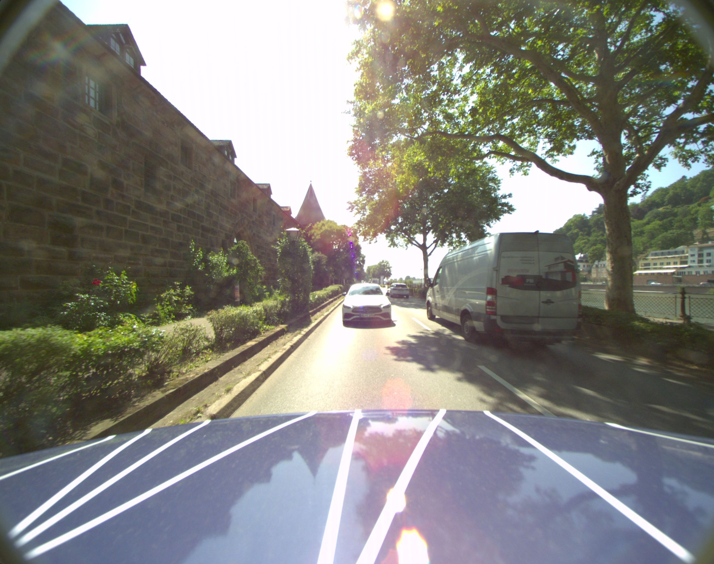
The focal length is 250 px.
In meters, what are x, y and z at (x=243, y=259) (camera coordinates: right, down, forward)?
(-6.21, -1.34, 13.51)

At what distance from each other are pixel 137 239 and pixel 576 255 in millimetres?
13208

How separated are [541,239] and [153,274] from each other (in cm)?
1287

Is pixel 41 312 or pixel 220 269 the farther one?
pixel 220 269

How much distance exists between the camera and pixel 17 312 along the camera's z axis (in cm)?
589

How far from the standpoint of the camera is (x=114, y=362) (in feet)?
7.95

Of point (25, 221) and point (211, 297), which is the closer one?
point (25, 221)

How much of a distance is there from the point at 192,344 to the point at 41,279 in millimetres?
6415

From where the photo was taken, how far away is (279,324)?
715 cm

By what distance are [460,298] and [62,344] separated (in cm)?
934

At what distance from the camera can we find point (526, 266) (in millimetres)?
4396

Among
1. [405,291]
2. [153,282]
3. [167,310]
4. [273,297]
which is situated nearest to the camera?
[167,310]

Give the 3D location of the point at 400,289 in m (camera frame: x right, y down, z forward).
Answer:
(4.00, 0.43, 23.67)

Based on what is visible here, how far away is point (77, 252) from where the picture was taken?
7.43m

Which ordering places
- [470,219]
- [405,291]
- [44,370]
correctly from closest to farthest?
1. [44,370]
2. [405,291]
3. [470,219]

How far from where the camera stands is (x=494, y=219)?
24.5m

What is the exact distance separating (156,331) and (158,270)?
13.3 feet

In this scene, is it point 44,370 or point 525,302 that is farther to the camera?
point 525,302

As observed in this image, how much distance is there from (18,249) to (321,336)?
777 centimetres

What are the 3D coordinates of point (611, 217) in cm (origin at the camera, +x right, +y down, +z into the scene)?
(818, -218, 809)

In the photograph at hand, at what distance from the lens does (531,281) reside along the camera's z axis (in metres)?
4.36

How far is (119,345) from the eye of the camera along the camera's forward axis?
282 cm

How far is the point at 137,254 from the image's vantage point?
9.40 metres
